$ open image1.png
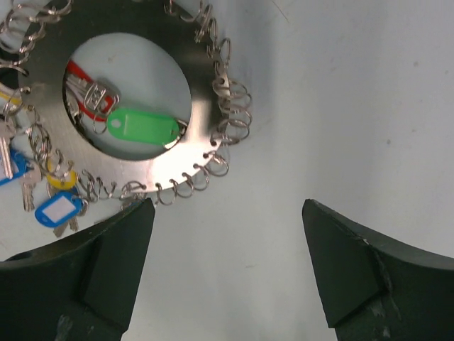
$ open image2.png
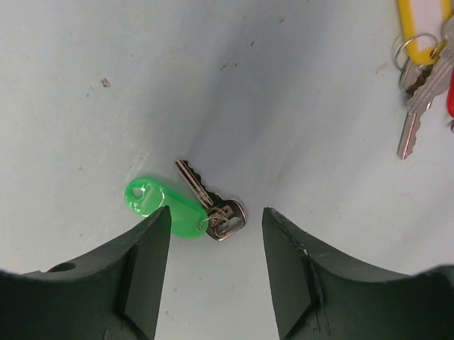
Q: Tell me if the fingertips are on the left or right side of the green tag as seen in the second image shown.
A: Right.
